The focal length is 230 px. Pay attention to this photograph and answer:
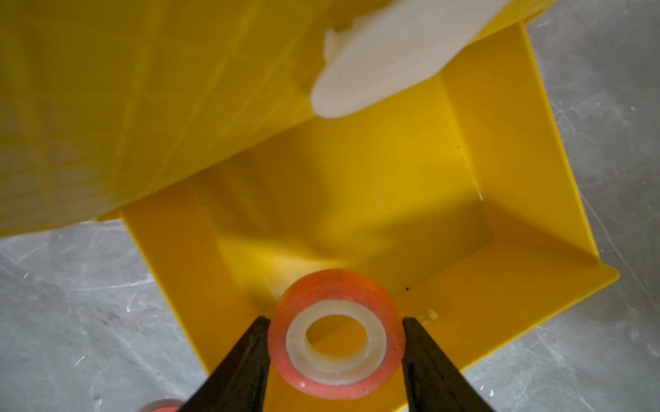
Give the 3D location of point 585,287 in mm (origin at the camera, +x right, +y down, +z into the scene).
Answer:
(125, 40, 113)

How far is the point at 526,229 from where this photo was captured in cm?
14.8

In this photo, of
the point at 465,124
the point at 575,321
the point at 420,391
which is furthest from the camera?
the point at 575,321

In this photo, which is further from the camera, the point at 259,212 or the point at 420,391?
the point at 259,212

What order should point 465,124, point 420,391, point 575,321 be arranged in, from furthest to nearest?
point 575,321 → point 465,124 → point 420,391

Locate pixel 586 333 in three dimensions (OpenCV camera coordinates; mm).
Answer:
(211, 103, 190)

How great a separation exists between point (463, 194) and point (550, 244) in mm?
56

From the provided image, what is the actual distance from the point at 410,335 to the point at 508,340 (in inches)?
2.47

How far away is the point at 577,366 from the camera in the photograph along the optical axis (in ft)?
0.621

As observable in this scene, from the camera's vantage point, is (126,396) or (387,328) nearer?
(387,328)

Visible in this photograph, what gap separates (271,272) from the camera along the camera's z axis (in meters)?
0.156

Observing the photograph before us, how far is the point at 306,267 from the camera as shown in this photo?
0.520ft

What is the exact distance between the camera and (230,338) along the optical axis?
0.422 feet

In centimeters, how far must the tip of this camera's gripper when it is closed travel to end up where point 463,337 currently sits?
7.1

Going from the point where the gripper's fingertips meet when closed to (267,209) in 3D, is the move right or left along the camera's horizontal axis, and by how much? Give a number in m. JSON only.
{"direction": "left", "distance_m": 0.043}

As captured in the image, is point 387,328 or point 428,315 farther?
point 428,315

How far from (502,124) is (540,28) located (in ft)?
0.371

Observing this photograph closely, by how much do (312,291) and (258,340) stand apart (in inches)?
0.98

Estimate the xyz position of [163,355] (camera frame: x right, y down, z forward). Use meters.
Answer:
(-0.109, 0.095, 0.150)

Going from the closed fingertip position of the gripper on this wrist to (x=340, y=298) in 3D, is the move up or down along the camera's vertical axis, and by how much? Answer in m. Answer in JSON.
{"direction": "up", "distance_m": 0.017}

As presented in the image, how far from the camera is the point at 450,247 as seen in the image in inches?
6.76

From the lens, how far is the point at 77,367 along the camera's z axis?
0.144m

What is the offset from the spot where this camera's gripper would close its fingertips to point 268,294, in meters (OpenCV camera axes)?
(-0.042, 0.009, 0.061)

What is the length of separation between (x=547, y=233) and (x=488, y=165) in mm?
51

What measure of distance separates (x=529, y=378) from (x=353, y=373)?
193 millimetres

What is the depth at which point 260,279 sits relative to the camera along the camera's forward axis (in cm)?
15.5

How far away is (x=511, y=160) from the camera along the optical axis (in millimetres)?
140
